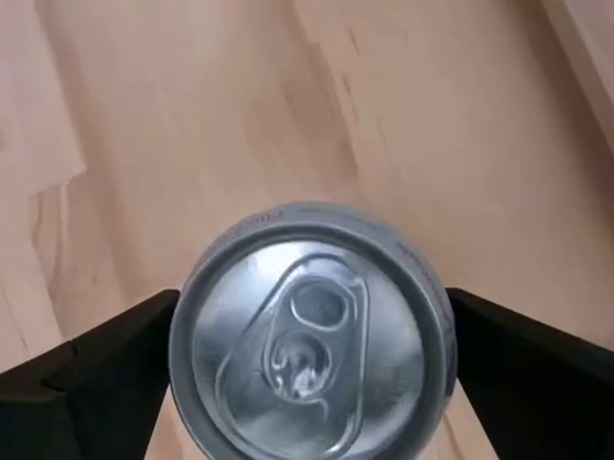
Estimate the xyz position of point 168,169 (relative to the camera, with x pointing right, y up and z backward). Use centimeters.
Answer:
(-7.4, 3.2, -21.6)

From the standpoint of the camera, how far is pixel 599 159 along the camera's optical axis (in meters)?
0.188

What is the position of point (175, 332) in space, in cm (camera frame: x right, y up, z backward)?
(-2.7, -2.2, -8.4)

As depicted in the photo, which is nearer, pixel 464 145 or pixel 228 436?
pixel 228 436

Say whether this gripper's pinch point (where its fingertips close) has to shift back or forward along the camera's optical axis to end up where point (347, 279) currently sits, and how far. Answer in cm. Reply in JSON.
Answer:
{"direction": "back", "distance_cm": 2.7}

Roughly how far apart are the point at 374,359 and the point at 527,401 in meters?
0.028

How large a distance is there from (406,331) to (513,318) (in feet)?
0.077

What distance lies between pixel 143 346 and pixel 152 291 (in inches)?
5.62

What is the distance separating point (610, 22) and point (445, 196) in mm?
83

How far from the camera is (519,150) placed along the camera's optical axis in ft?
0.633

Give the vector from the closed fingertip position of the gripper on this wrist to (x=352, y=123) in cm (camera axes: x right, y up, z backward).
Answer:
(1.9, 7.1, -9.4)

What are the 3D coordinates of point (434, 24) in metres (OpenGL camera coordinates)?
(0.060, 0.097, -0.200)

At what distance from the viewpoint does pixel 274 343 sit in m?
0.082

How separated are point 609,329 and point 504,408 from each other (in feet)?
0.448

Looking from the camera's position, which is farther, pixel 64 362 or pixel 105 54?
pixel 105 54

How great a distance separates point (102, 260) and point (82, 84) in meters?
0.100

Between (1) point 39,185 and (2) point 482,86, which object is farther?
(1) point 39,185

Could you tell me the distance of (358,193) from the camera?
0.202 meters

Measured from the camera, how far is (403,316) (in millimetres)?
83

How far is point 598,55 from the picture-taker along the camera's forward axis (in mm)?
148

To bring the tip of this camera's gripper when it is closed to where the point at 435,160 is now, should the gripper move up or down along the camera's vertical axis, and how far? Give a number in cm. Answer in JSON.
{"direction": "up", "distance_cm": 5.2}

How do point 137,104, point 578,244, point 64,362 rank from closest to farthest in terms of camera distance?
point 64,362
point 578,244
point 137,104

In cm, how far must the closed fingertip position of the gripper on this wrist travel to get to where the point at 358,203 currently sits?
10.0

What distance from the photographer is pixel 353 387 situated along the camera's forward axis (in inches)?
3.23

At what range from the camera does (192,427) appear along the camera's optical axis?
0.275ft

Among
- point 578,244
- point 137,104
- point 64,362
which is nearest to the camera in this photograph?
point 64,362

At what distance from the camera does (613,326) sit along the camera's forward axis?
186 mm
